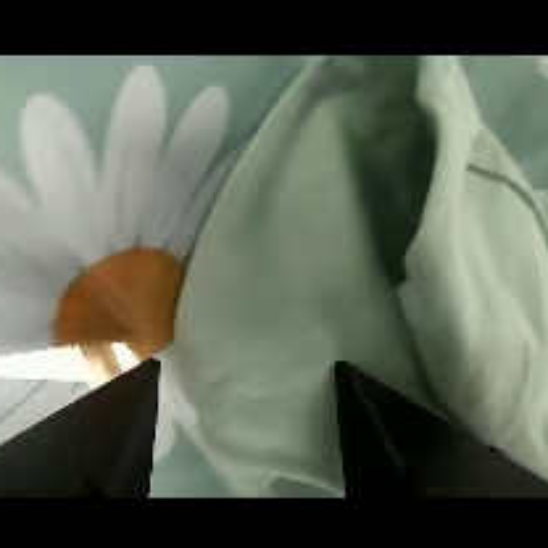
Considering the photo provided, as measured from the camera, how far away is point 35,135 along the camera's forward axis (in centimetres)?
13.4

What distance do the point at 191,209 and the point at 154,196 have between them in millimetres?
12

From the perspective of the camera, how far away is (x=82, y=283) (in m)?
0.158

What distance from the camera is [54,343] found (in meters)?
0.161

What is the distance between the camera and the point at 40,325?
0.511 ft

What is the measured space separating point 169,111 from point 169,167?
0.045 feet

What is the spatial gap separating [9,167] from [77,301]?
4.0cm

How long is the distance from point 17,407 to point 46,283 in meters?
0.037

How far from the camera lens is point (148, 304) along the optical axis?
0.562 feet

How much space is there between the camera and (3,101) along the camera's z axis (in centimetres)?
12.8

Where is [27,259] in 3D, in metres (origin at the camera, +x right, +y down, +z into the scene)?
(-0.057, -0.003, 0.146)

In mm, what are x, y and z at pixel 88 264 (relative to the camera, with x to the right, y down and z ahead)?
(-46, -2, 156)

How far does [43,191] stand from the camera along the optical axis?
0.140 m

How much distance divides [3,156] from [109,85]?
0.028 meters

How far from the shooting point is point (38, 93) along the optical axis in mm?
132

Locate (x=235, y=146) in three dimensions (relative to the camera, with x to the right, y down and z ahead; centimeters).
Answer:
(-1.0, -3.4, 16.7)

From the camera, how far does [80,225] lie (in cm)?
15.0

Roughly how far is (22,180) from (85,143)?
1.6cm
